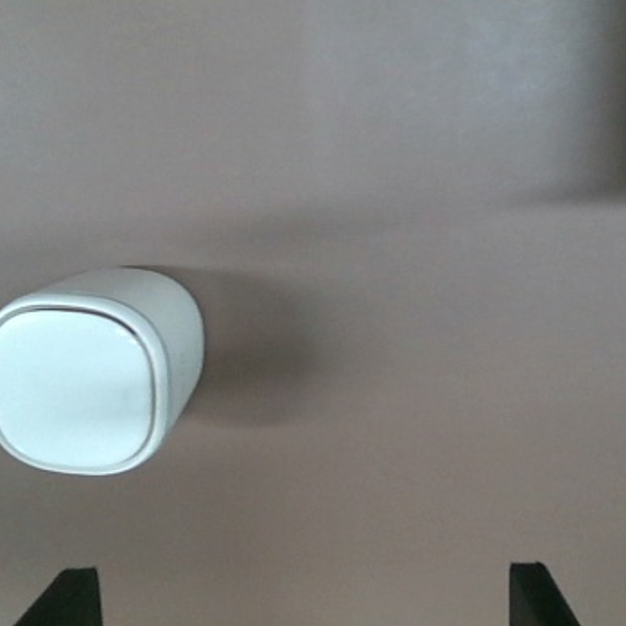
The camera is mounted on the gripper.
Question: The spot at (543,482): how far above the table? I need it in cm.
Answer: 0

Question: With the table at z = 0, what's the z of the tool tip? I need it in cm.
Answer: 43

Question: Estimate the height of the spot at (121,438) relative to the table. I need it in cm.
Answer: 14

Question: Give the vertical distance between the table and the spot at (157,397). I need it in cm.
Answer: 13

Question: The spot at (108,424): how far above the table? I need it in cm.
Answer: 14

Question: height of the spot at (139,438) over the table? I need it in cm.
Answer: 14

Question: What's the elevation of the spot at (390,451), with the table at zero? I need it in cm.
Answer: 0

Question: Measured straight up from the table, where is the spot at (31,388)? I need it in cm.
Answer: 14

